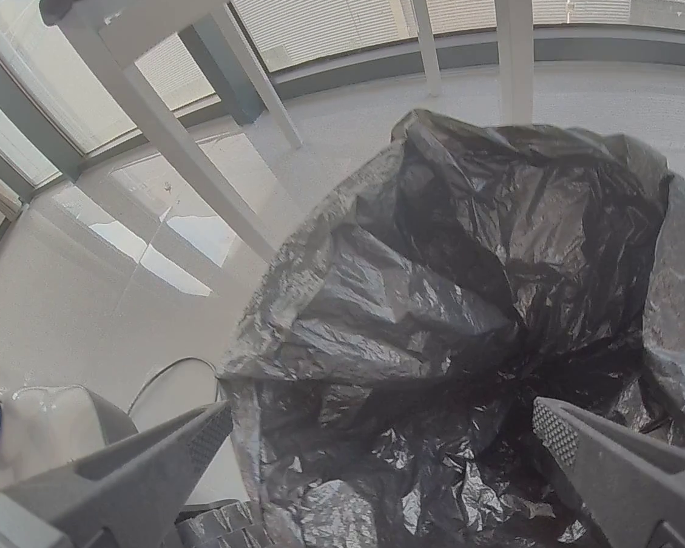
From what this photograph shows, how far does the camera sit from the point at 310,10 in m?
0.647

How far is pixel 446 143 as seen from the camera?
0.519ft

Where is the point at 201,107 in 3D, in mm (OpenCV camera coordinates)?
(-487, -548, 931)

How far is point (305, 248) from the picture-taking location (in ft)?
0.500

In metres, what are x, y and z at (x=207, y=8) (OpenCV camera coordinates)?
(-0.103, -0.186, 0.171)

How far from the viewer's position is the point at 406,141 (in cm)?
16.4

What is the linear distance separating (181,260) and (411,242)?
0.607 metres

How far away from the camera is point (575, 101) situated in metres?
0.436

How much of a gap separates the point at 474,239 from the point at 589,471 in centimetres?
12.6

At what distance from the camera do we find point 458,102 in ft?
1.828

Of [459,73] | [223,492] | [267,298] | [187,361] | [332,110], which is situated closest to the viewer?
[267,298]

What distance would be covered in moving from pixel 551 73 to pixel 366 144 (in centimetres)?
43.8

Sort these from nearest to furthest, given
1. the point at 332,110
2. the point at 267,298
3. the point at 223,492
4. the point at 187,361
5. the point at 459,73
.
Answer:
the point at 267,298 < the point at 223,492 < the point at 187,361 < the point at 459,73 < the point at 332,110

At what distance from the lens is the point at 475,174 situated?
0.154m

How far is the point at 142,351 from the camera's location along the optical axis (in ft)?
1.783

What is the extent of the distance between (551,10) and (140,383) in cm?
115.1

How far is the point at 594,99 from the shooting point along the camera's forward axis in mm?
419

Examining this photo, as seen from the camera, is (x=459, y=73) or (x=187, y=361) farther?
(x=459, y=73)

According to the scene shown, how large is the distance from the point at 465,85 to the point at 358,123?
0.833ft

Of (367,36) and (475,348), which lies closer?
(475,348)

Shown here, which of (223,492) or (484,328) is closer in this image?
(484,328)

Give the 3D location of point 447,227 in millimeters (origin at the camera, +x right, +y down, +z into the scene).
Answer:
(58, -25, 166)

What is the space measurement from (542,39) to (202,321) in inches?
34.48
